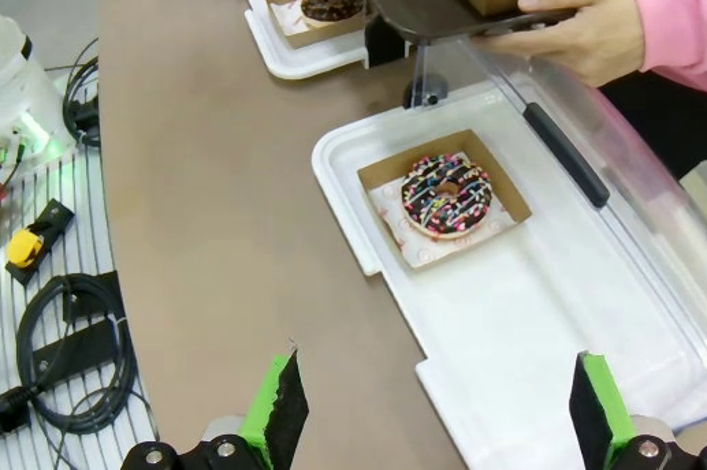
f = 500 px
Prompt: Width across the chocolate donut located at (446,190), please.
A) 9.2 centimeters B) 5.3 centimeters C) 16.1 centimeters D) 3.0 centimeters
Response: A)

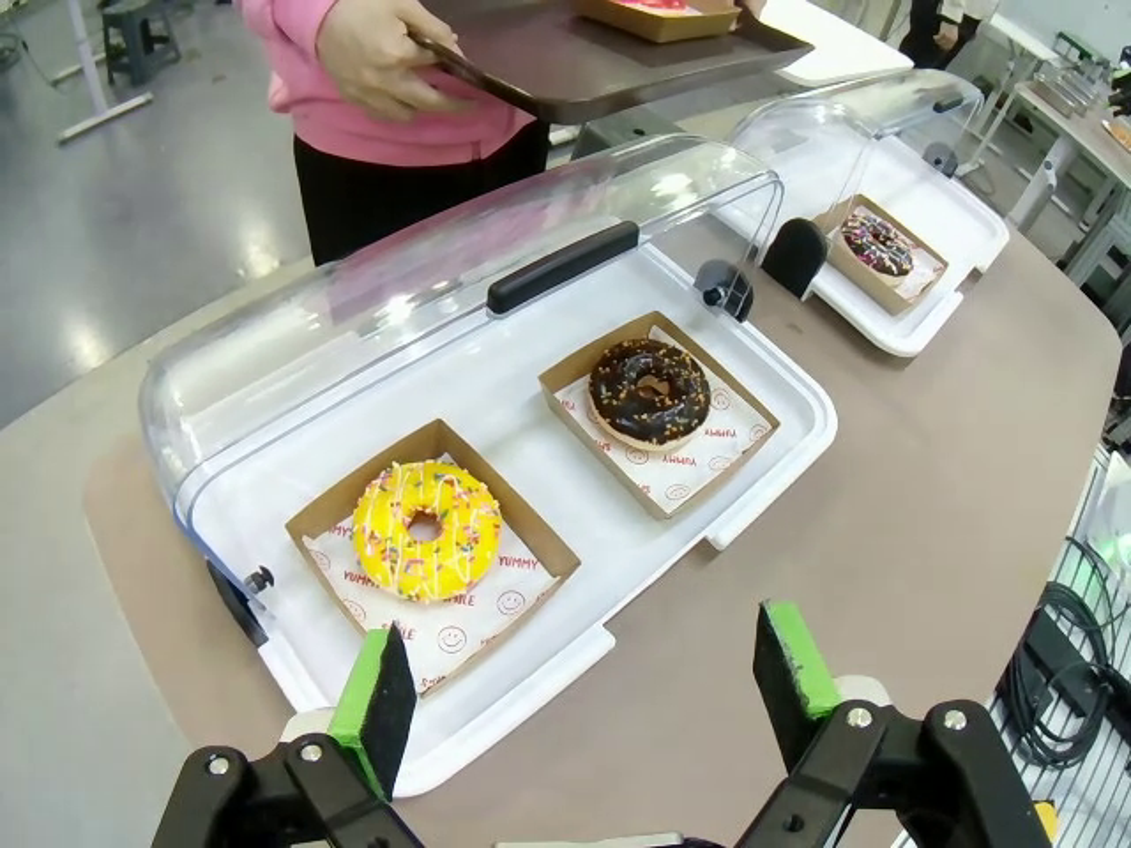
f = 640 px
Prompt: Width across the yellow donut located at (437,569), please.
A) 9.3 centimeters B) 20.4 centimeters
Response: A)

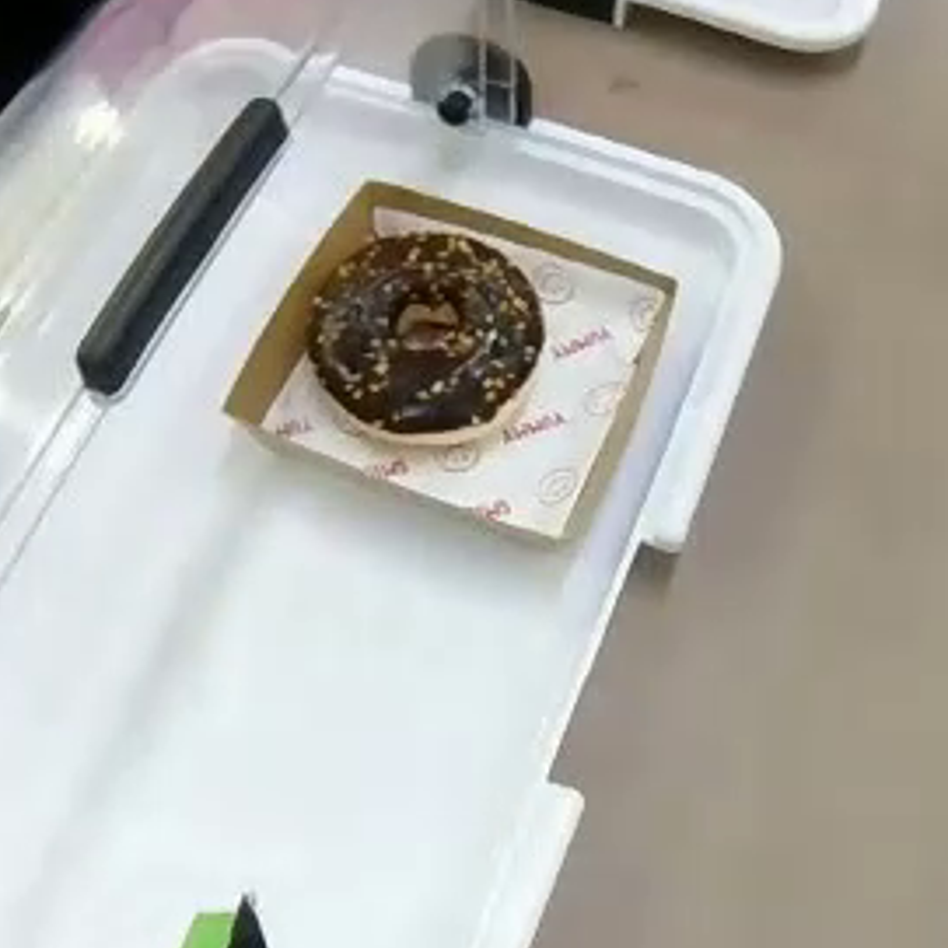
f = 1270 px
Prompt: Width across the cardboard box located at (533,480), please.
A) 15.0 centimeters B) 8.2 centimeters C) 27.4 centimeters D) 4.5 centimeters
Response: A)

